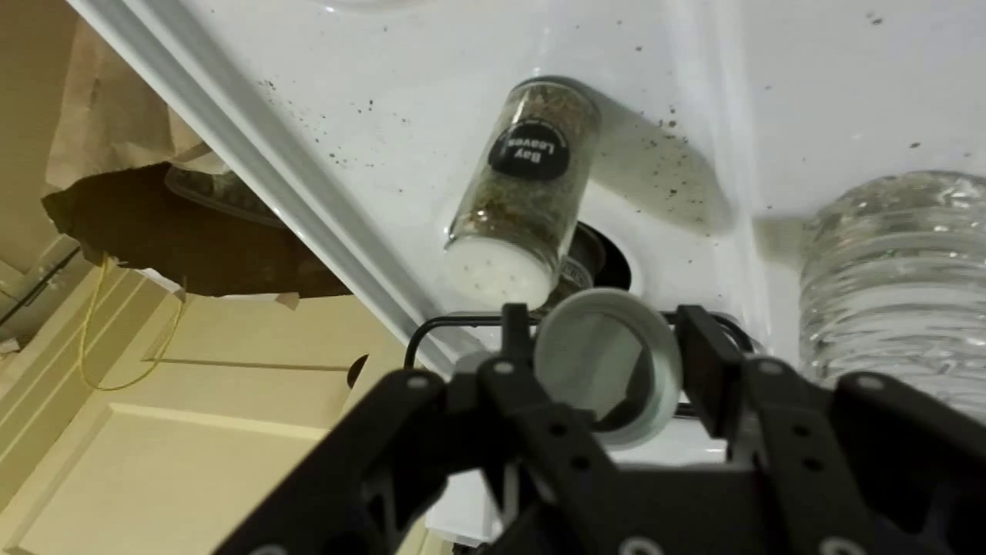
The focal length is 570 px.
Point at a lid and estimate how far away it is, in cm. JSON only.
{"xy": [498, 274], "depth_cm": 18.9}
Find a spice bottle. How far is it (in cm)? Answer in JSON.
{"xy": [511, 228], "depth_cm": 17.9}
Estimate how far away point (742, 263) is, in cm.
27.1
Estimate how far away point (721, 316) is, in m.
0.321
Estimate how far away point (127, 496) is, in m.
0.935
